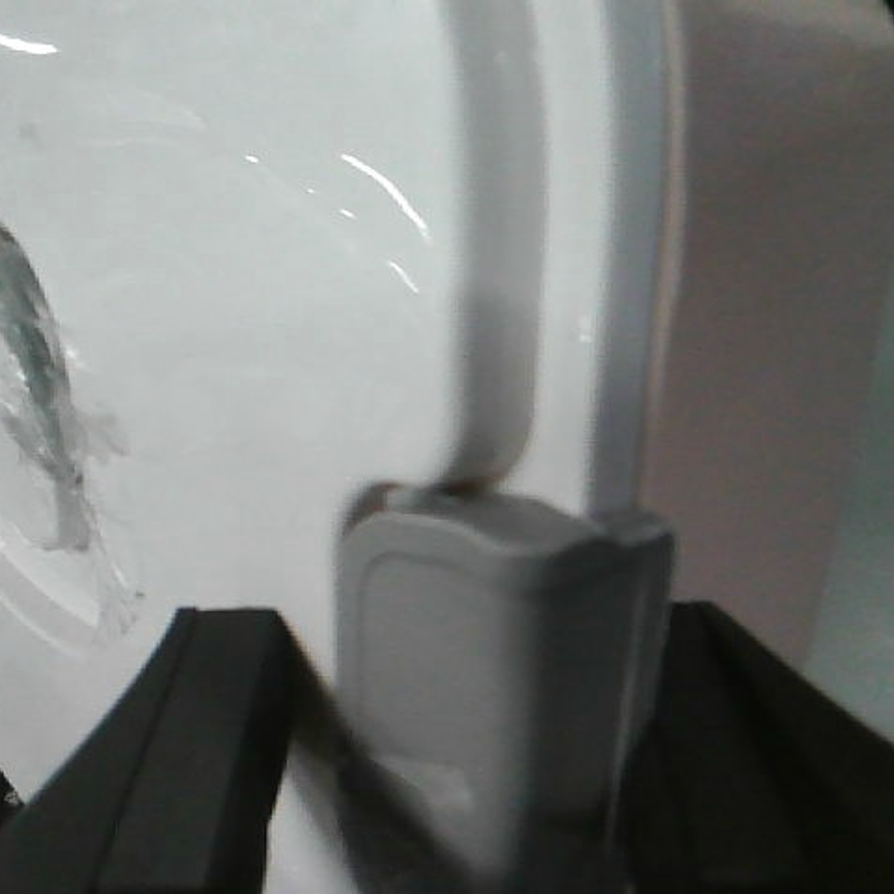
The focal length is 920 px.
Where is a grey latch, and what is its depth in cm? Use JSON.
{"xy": [501, 619], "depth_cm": 8.0}
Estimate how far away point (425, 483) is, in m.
0.092
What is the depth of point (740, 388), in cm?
10.1
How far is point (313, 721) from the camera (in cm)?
11.1
